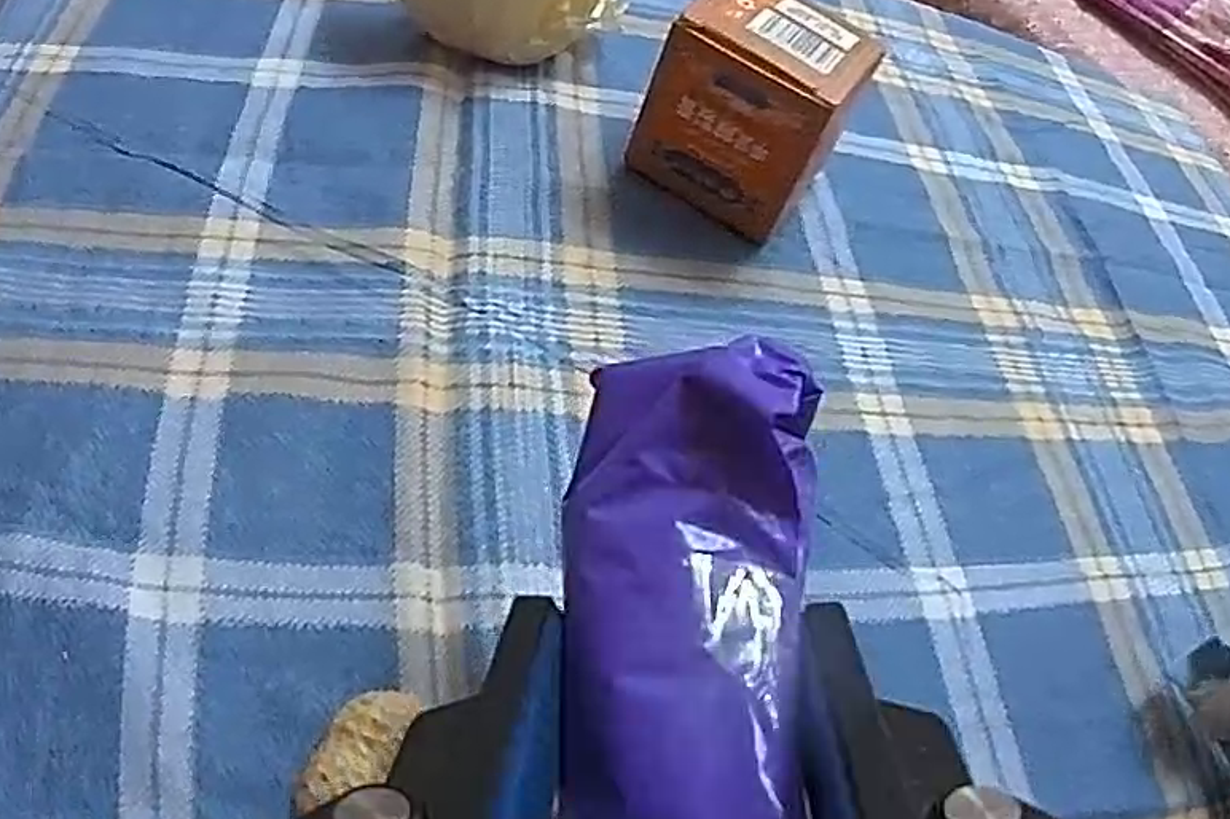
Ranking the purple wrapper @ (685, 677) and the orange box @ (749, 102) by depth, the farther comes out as the orange box.
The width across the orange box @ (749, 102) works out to 1.8 in.
